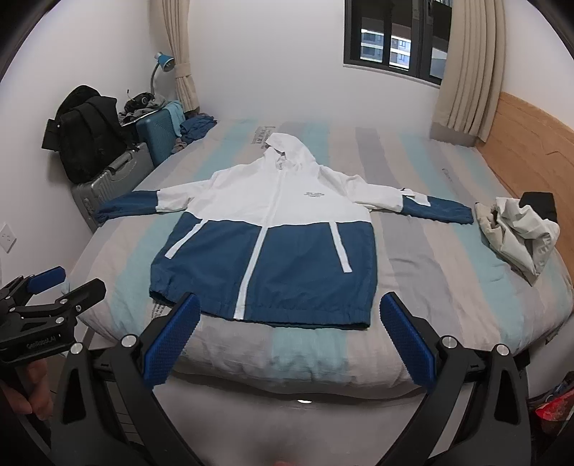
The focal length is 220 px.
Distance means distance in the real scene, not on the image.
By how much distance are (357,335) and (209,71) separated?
1.560m

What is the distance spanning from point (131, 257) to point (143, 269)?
73 mm

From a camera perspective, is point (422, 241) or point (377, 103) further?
point (377, 103)

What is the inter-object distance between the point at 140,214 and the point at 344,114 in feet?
4.077

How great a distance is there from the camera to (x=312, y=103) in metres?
1.196

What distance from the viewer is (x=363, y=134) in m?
1.154

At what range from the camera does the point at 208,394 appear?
62.8 cm

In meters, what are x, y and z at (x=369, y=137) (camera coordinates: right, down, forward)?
(0.437, -0.545, 1.126)

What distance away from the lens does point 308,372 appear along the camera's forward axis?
36.3cm

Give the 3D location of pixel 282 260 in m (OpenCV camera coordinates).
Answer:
(-0.024, 0.063, 0.498)

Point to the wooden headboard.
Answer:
(531, 143)

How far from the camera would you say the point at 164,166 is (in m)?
0.940

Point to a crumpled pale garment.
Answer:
[517,233]

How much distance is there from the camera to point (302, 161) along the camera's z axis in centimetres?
89.1

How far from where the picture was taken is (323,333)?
1.270 feet

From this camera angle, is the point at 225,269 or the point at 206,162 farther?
the point at 206,162

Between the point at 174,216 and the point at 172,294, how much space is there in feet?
1.036

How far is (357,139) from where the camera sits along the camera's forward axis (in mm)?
1107

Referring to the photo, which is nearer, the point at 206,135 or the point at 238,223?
the point at 238,223
